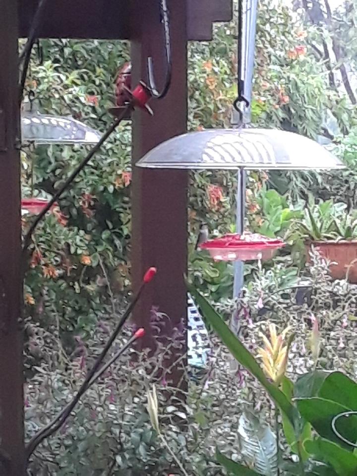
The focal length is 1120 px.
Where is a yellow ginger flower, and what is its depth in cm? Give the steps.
Location: (275, 353)
Edge pixels: (273, 381), (274, 324)
Span in pixels = sqrt((274 - 273)**2 + (381 - 324)**2) = 57 px
Actual span ~ 8.8 cm
Depth = focal length * actual span / span in pixels = 1120 * 8.8 / 57 = 172.9 cm
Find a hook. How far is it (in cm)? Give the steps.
Location: (238, 107)
Edge pixels: (240, 121), (241, 95)
Span in pixels = sqrt((241 - 240)**2 + (121 - 95)**2) = 26 px
Actual span ~ 5.2 cm
Depth = focal length * actual span / span in pixels = 1120 * 5.2 / 26 = 224.0 cm
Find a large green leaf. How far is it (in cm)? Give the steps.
Location: (242, 354)
Edge pixels: (187, 284), (295, 419)
Span in pixels = sqrt((295 - 187)**2 + (419 - 284)**2) = 173 px
Actual span ~ 24.2 cm
Depth = focal length * actual span / span in pixels = 1120 * 24.2 / 173 = 156.7 cm
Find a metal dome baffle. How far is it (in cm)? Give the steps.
Location: (240, 150)
Edge pixels: (148, 152), (341, 162)
Span in pixels = sqrt((341 - 148)**2 + (162 - 152)**2) = 193 px
Actual span ~ 35.2 cm
Depth = focal length * actual span / span in pixels = 1120 * 35.2 / 193 = 204.3 cm
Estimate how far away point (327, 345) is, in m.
2.420
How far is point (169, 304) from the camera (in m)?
2.895
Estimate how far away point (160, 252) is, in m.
2.910
